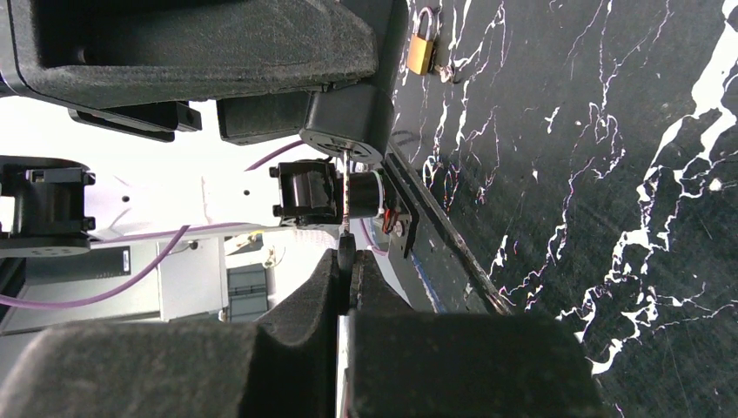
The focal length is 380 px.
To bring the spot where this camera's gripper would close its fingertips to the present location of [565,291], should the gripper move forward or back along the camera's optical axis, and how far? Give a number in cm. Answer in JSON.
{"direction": "forward", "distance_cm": 7.0}

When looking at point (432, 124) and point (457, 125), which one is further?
point (432, 124)

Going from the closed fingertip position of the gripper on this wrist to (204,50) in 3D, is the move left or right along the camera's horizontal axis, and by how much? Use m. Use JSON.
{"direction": "left", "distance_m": 0.035}

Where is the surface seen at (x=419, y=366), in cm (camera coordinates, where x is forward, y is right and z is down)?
(3.1, 0.4, 1.3)

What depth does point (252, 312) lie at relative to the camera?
2.660 metres

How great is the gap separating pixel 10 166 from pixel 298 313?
1.404ft

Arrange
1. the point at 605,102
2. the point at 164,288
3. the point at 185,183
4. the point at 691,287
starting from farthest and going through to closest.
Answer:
the point at 164,288 > the point at 185,183 > the point at 605,102 > the point at 691,287

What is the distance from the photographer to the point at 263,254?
149.6 cm

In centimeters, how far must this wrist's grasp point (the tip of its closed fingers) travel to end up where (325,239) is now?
75.3

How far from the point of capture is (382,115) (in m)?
0.107

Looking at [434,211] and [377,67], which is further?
[434,211]

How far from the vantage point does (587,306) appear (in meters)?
0.205

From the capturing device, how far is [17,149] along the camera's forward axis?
0.601 m

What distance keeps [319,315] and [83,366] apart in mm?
52

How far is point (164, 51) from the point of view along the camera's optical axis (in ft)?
0.316

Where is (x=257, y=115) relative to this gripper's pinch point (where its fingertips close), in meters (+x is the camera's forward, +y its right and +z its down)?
(0.016, -0.042, -0.060)

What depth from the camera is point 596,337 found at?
0.201 meters

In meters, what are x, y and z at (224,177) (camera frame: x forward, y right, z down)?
(0.424, -0.163, -0.040)

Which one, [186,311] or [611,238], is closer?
[611,238]

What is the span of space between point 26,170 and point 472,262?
42.7 centimetres

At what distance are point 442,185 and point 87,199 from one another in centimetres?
35.8

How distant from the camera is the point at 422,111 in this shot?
1.270 feet

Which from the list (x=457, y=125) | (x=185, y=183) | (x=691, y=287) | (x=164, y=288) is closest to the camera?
(x=691, y=287)

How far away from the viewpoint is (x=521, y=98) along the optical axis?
0.242 metres

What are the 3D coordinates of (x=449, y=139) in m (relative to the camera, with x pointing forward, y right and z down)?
(0.338, 0.072, -0.065)

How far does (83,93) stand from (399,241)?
404mm

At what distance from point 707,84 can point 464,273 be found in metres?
0.227
